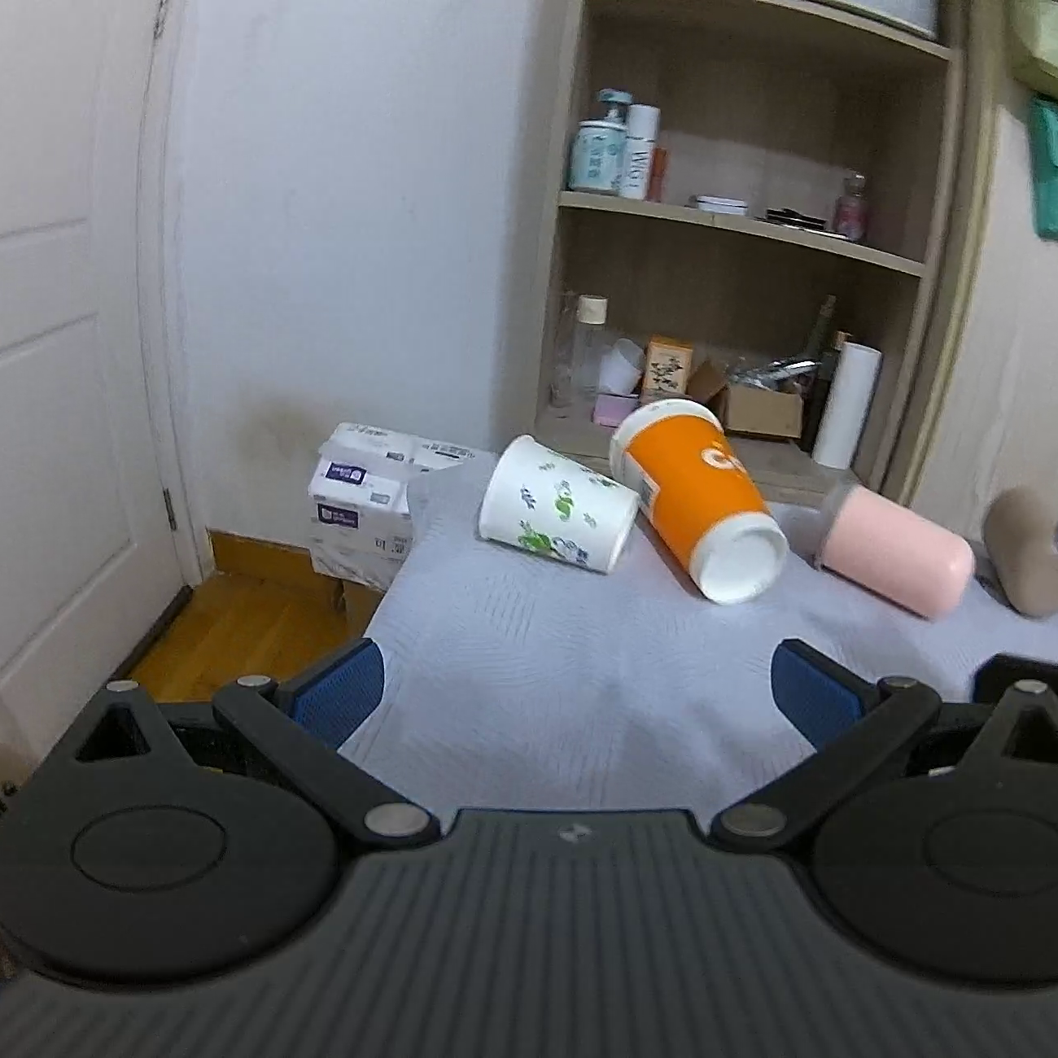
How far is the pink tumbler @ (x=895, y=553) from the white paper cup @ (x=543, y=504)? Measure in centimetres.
Estimated: 23.4 cm.
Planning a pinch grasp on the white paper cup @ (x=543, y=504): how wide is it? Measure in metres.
Somewhere near 0.058 m.
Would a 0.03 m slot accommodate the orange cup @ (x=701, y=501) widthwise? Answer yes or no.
no
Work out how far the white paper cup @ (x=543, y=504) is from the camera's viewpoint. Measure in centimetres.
Its depth is about 34.9 cm.
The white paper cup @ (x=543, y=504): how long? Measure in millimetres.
85 mm.
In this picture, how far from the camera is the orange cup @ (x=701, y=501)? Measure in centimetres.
Roughly 35.9 cm from the viewpoint.
